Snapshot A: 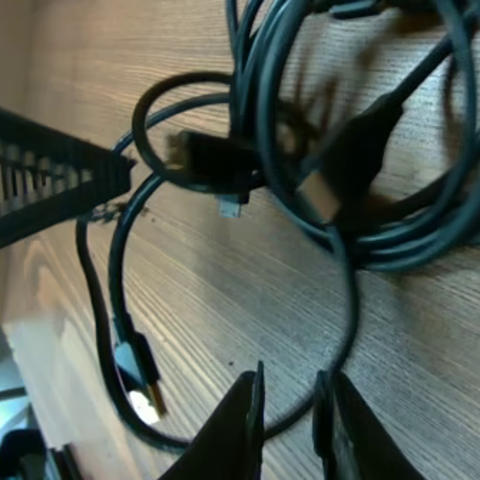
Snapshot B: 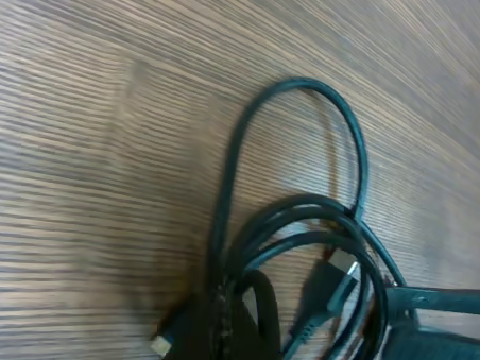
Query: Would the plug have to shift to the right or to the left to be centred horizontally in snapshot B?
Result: left
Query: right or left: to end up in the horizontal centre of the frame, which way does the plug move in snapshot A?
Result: left
